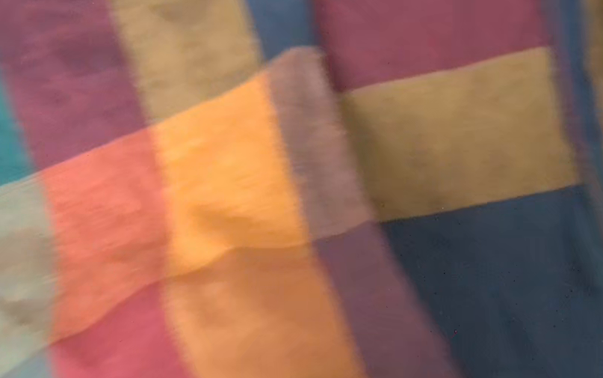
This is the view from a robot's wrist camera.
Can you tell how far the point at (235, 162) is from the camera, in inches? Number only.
5.0
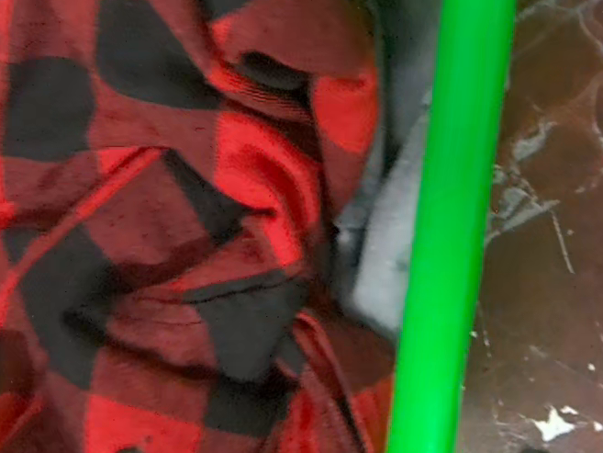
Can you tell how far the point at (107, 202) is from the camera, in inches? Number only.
9.1
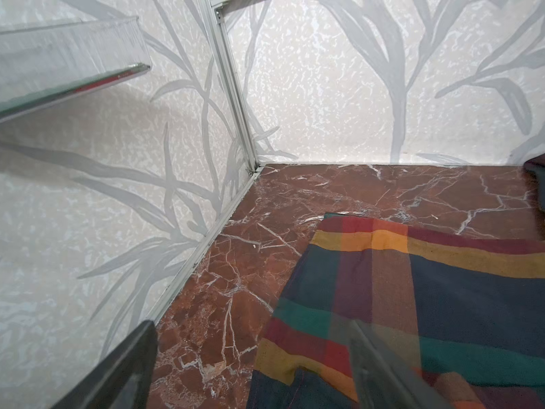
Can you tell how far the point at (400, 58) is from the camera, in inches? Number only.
18.6
